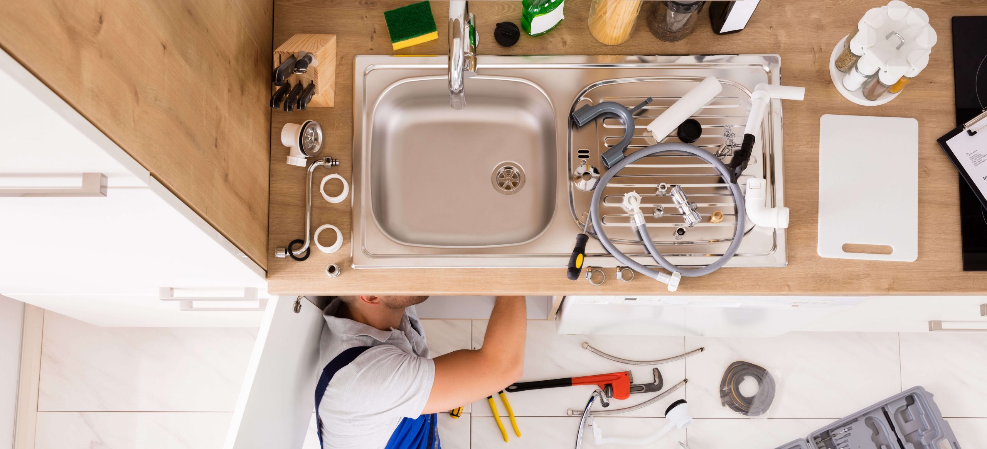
Input: farther from camera: the stainless steel sink near (536, 158) than the gray curved hose near (644, 229)? (yes/no)
Output: Yes.
Input: What's the camera depth reading for the white plastic pipe near (684, 108)?
Output: Approximately 4.0 feet.
Input: If I drew a straight line from the white plastic pipe near (684, 108) to the spot at (940, 165), how long would it be?
Output: Approximately 1.7 feet.
Input: Judging from the image, how far is the stainless steel sink near (536, 158) from the screwdriver with yellow handle near (577, 254)?
Output: Approximately 1.0 feet.
Input: please estimate depth for the screwdriver with yellow handle near (577, 254)
Output: Approximately 3.9 feet.
